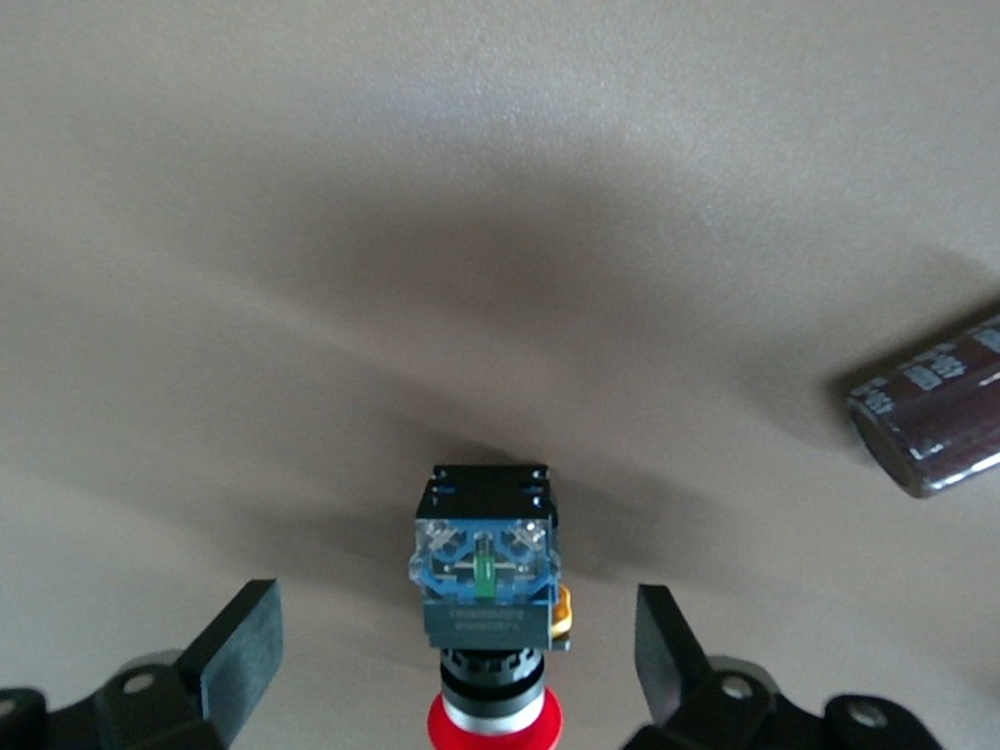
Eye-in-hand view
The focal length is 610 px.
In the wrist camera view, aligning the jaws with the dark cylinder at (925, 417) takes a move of 10.6 cm to the right and 5.4 cm up.
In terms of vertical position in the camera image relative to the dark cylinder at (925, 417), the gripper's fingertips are further down.
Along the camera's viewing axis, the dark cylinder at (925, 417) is 13.5 cm out.
